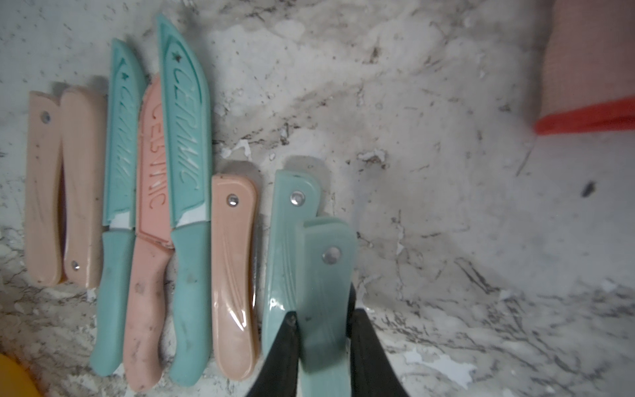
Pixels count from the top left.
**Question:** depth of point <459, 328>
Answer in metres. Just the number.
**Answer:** 0.105

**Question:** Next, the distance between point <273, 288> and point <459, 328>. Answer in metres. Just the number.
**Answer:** 0.089

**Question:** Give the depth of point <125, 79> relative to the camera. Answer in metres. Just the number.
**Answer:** 0.105

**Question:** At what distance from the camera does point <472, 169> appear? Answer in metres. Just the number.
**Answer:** 0.095

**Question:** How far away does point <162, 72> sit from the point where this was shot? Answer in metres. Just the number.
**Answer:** 0.096

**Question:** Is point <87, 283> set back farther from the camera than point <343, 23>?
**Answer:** Yes

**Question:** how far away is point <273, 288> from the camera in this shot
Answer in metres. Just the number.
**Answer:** 0.104

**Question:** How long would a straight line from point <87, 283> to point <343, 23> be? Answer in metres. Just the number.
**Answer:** 0.181

